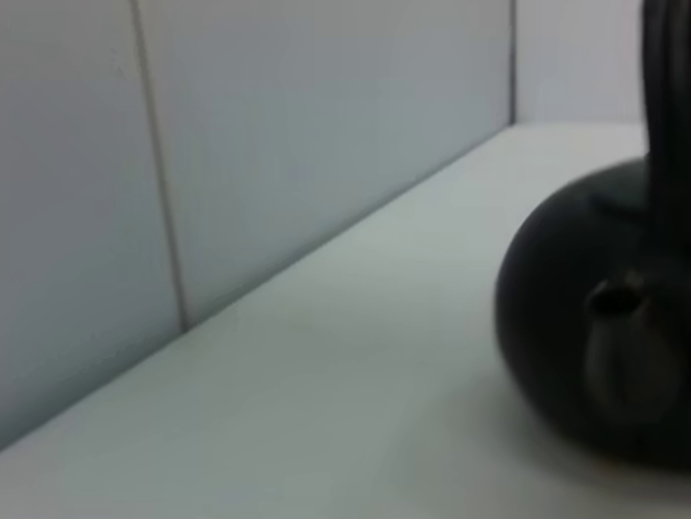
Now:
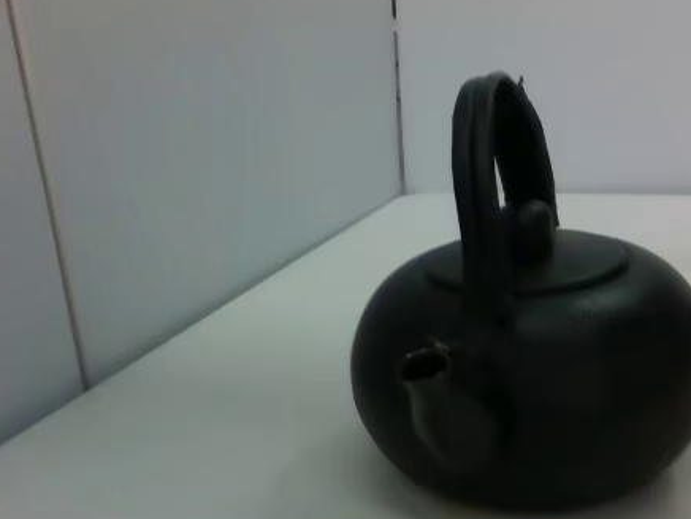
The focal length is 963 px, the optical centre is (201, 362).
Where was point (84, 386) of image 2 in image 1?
[183, 327]
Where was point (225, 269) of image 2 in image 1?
[330, 202]
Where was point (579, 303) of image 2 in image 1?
out of view
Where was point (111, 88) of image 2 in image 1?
[217, 1]
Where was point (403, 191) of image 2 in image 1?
[513, 120]
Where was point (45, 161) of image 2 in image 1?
[146, 81]
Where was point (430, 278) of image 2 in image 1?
[596, 204]
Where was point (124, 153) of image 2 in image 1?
[228, 74]
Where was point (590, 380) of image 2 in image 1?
out of view
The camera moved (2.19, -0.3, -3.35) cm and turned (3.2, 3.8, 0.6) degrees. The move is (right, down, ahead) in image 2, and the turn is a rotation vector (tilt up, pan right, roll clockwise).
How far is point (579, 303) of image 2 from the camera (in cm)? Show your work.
Match in image 1: out of view, so can't triangulate
Estimated depth ≈ 33.0 cm
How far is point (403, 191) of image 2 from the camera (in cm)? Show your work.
Match in image 1: (513, 120)
Lens distortion: small
Corrected for the turn = (513, 120) rotated by (-3.2, -3.8, -0.6) degrees = (438, 178)
Disparity in x = 438 − 403 = 35 px
Pixels from centre = 438 − 201 = 237 px
Depth = (focal length × move right − pixels from centre × move ahead) ÷ disparity = (963 × 2.19 − 237 × (-3.35)) ÷ 35 = (2108.97 − (-793.95)) ÷ 35 = 2902.92 ÷ 35 = 82.9 cm
